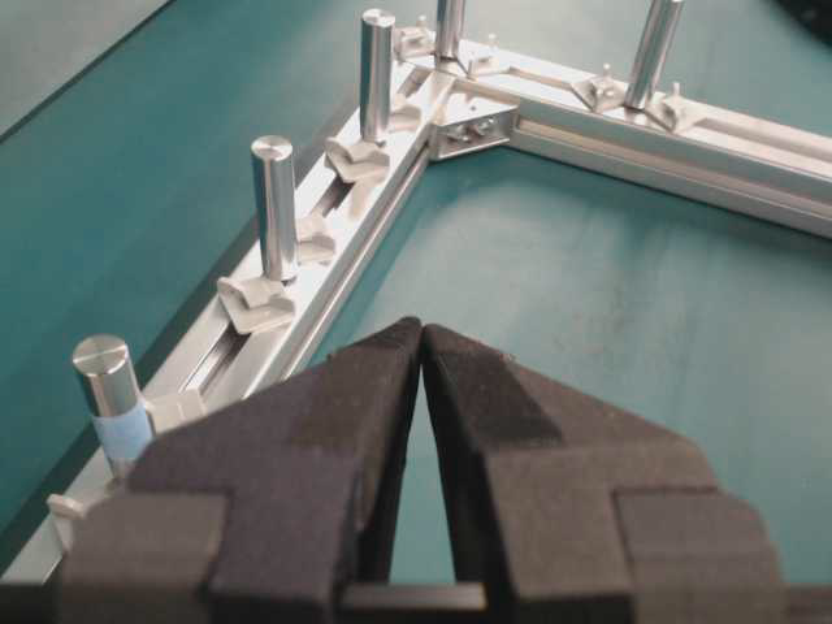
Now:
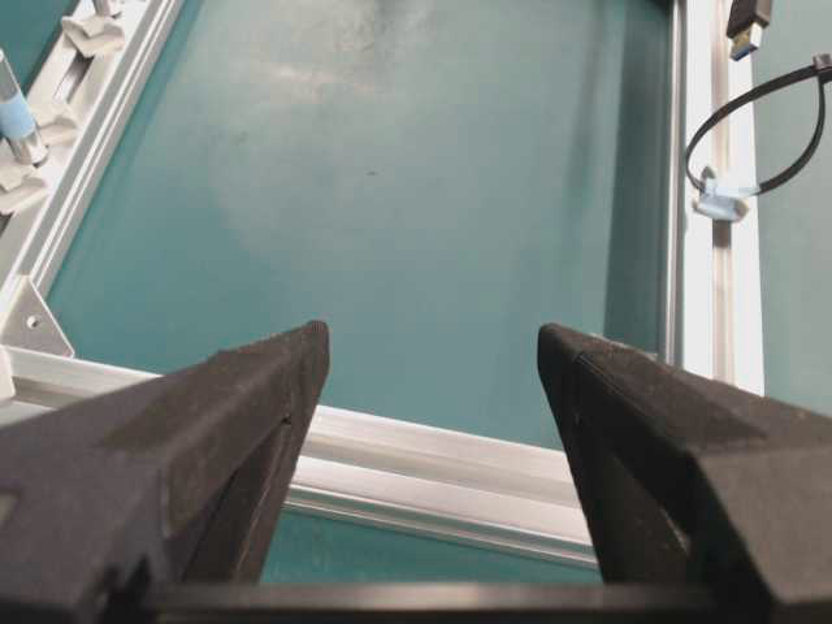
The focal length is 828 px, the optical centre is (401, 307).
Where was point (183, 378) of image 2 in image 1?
on the gripper
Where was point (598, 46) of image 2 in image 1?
out of view
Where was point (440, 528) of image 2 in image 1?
out of view
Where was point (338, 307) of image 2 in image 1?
out of view
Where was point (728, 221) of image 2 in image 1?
out of view
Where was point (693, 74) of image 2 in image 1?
out of view
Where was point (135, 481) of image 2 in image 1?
on the gripper
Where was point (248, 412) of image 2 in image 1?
on the gripper
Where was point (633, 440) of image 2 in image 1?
on the gripper
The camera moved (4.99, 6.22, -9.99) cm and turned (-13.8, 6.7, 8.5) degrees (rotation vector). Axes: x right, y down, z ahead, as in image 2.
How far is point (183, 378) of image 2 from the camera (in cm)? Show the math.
Same point in image 1: it moves with the camera, so can't triangulate
Depth by eye ≈ 11.9 cm
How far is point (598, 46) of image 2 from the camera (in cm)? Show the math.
Same point in image 1: out of view, so can't triangulate
Depth by eye ≈ 41.3 cm
